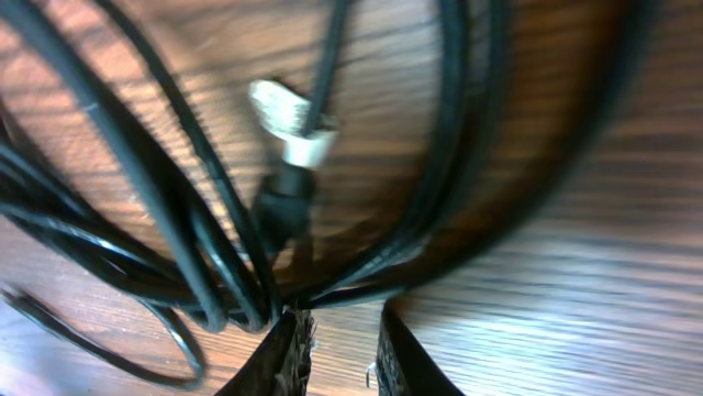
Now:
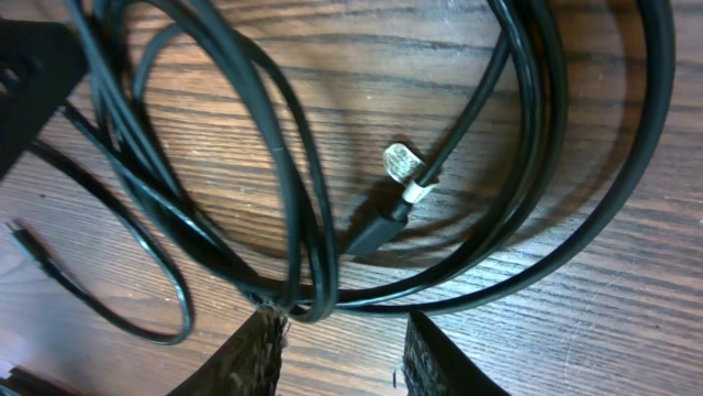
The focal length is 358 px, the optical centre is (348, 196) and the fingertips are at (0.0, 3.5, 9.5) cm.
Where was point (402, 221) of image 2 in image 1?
[302, 196]
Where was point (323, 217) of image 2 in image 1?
[226, 207]
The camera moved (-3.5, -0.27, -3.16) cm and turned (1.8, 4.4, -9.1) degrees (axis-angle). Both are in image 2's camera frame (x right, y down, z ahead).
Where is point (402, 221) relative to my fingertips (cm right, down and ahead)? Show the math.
In image 1: (302, 196)
Lens distortion: small
With the camera's turn undone = (302, 196) rotated by (-1.8, -4.4, 9.1) degrees = (274, 198)
Shift in x = 274 - 402 = -128 px
Pixels from centre = 274 - 348 = -74 px
Depth = (focal length × move right - pixels from centre × move ahead) / shift = (358 × (-3.5) - (-74) × (-3.16)) / (-128) = (-1253 - 233.84) / (-128) = -1486.84 / (-128) = 11.6 cm
Right of the camera = (x - centre x) × depth / focal length = (402 - 348) × 11.6 / 358 = 1.7 cm
Down from the camera = (y - centre y) × depth / focal length = (221 - 196) × 11.6 / 358 = 0.8 cm
From the fingertips = (right, down, depth) - fingertips = (1.7, 0.8, 11.6) - (0.0, 3.5, 9.5) = (1.7, -2.7, 2.1) cm
Between the fingers? no
